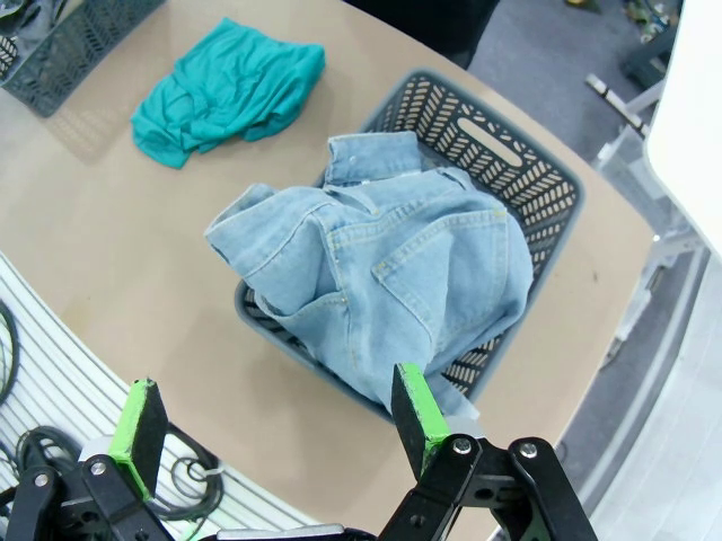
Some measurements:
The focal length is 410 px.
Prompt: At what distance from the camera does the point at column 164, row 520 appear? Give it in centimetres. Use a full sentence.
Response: The point at column 164, row 520 sits 52.3 cm from the camera.

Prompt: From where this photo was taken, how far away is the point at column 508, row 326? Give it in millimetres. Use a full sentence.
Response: The point at column 508, row 326 has a depth from the camera of 343 mm.

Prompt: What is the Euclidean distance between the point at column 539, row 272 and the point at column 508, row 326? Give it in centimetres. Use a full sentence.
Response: Measured point to point, the point at column 539, row 272 and the point at column 508, row 326 are 6.5 cm apart.

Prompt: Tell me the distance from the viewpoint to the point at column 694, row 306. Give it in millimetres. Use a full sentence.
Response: The point at column 694, row 306 is at a depth of 1433 mm.

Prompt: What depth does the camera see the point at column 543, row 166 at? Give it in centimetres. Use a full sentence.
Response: The camera sees the point at column 543, row 166 at a depth of 38.6 cm.

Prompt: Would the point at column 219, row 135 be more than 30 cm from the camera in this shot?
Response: yep

